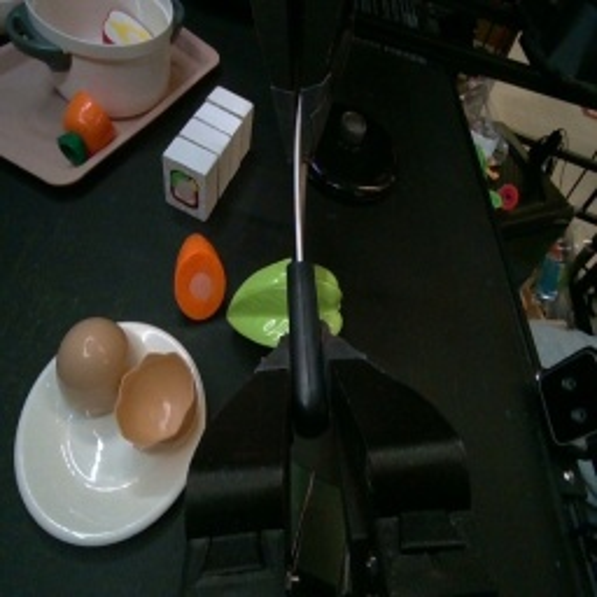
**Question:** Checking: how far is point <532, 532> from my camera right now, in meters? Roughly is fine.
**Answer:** 0.26m

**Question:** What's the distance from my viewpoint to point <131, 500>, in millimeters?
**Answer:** 210mm

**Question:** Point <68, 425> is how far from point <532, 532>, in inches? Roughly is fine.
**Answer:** 12in

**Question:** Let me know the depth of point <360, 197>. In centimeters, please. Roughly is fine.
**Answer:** 38cm

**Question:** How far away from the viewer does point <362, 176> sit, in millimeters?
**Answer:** 390mm

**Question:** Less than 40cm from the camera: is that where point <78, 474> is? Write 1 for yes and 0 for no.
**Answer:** 1

